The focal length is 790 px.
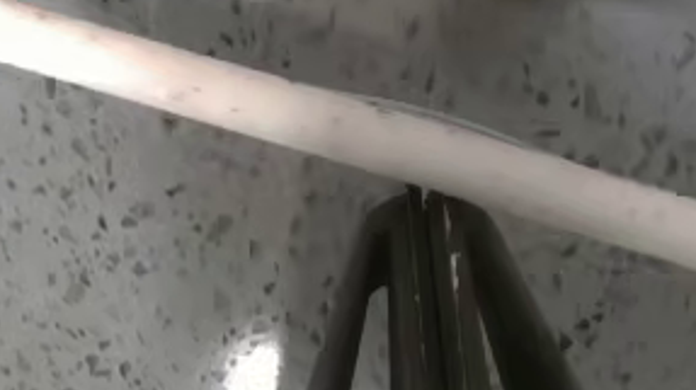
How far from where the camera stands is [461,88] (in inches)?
5.87

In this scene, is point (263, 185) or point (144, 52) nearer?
point (144, 52)

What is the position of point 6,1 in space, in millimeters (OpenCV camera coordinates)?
(-51, -29, 121)

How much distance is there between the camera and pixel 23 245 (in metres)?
0.160

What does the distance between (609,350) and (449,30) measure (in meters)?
0.068

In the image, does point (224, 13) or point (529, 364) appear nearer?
point (529, 364)

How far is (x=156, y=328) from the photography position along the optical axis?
0.517 feet

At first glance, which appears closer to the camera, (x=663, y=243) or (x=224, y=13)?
(x=663, y=243)

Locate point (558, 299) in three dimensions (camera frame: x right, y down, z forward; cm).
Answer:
(4.0, 2.0, 14.8)

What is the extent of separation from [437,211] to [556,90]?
0.162ft

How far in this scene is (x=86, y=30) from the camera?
4.71 inches

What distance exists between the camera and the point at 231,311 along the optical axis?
15.6cm

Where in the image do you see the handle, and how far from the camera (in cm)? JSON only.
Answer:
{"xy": [415, 148], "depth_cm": 11.2}

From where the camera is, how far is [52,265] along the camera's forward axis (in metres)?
0.160

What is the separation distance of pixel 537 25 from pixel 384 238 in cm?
5.9

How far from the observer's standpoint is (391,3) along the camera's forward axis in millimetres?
150

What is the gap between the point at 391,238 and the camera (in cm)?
11.0
